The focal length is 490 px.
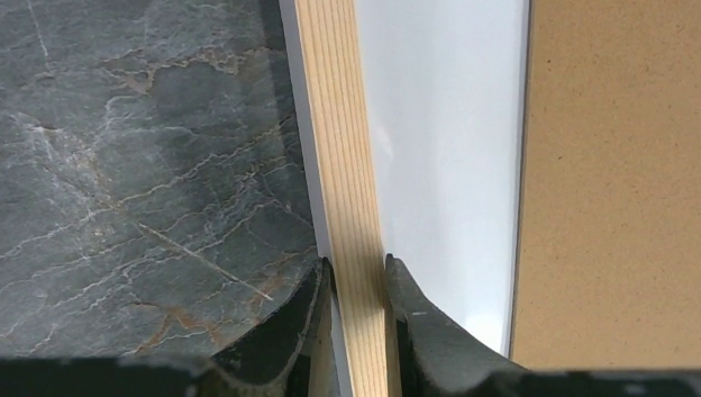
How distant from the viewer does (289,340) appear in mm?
86

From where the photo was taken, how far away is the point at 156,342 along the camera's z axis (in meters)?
0.150

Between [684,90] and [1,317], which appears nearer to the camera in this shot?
[1,317]

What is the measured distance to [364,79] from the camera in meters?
0.138

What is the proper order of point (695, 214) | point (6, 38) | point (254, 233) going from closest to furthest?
1. point (6, 38)
2. point (254, 233)
3. point (695, 214)

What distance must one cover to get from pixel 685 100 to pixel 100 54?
18.2 cm

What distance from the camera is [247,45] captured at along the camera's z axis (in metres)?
0.136

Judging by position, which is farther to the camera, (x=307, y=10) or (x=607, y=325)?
(x=607, y=325)

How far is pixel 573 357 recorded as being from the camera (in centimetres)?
18.5

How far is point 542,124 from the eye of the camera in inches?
6.31

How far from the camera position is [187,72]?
0.133 meters

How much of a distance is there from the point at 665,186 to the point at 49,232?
198 mm

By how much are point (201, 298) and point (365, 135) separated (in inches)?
2.79

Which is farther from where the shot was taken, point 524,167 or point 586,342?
point 586,342

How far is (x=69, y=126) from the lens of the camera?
0.128m

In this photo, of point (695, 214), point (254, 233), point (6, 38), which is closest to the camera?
point (6, 38)

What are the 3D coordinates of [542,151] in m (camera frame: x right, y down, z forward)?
(0.065, -0.016, 0.163)

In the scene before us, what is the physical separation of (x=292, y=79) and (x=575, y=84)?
0.303 feet

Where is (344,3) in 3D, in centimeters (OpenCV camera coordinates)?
(-0.1, -5.1, 12.8)

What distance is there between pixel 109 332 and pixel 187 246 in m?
0.034

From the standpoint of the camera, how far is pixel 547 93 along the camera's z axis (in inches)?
6.21

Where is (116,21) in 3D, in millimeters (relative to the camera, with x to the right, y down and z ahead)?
(-59, -45, 126)

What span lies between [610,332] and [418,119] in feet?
0.382
